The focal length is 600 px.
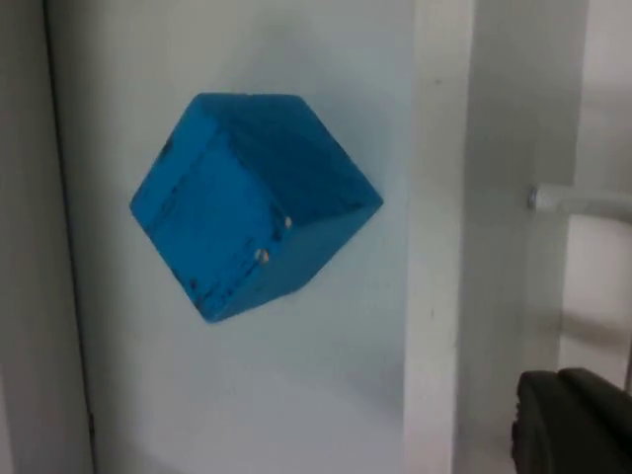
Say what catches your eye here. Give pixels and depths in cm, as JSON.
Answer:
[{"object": "block", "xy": [252, 202], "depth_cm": 17.1}, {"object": "white handle", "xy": [583, 202], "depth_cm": 15.8}]

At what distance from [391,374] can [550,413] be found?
121 mm

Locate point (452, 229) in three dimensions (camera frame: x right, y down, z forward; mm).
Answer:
(27, -4, 121)

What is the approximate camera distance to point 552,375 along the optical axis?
115mm

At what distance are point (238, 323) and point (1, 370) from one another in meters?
0.097

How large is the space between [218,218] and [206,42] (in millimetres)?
102

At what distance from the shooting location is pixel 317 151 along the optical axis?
0.198m

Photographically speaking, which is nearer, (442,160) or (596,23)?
(442,160)

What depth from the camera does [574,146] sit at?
0.527 feet

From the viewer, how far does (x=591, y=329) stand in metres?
0.167

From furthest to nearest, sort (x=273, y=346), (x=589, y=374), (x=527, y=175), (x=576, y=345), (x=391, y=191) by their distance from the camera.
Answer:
(x=273, y=346)
(x=391, y=191)
(x=576, y=345)
(x=527, y=175)
(x=589, y=374)

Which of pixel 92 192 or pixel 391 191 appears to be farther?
pixel 92 192

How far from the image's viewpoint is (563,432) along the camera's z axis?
0.304ft

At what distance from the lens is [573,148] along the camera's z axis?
16.0 cm

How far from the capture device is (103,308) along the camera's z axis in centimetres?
31.9

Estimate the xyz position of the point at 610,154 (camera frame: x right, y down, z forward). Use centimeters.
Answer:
(7.4, -2.4, 15.6)

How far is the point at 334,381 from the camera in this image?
239 mm

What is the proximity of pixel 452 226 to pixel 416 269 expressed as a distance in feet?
0.042
